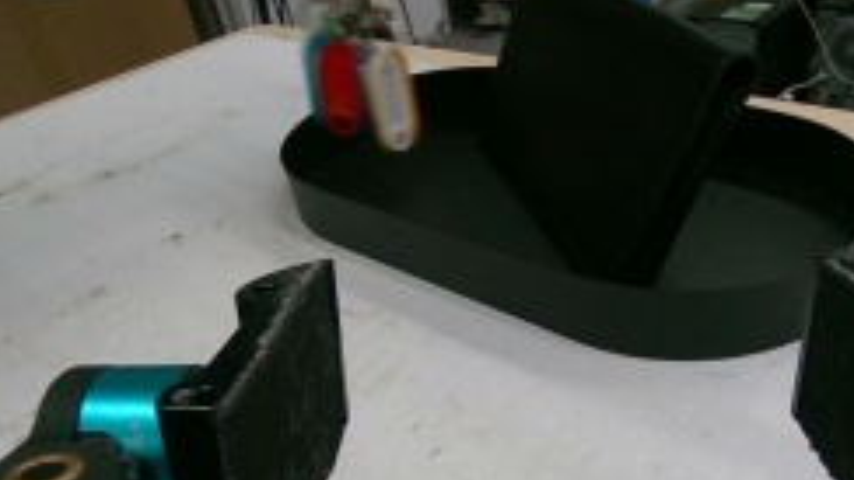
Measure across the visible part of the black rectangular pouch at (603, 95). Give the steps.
Physical span: about 10.3 cm
Edge pixels: (539, 224), (647, 8)
Apparent span = sqrt((647 - 539)^2 + (224 - 8)^2) = 241 px
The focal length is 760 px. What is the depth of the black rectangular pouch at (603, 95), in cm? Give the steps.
Depth = focal length * physical span / apparent span = 760 * 10.3 / 241 = 32.5 cm
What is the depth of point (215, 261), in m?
0.362
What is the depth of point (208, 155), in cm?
47.0
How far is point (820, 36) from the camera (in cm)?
154.6
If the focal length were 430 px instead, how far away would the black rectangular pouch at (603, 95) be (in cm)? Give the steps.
Depth = focal length * physical span / apparent span = 430 * 10.3 / 241 = 18.4 cm
